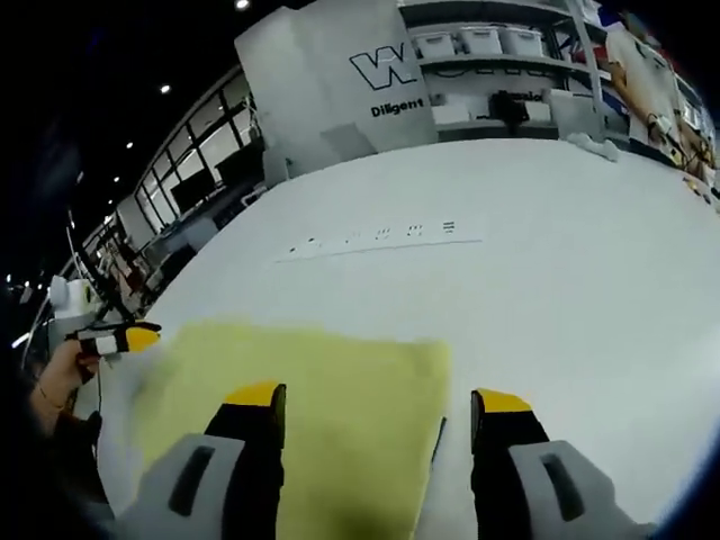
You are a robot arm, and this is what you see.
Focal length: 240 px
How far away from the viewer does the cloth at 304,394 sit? 16 cm
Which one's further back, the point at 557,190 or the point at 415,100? The point at 415,100
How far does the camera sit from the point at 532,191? 29 cm
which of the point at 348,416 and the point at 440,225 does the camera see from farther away The point at 440,225
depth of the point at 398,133 202 cm
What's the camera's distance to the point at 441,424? 12 cm
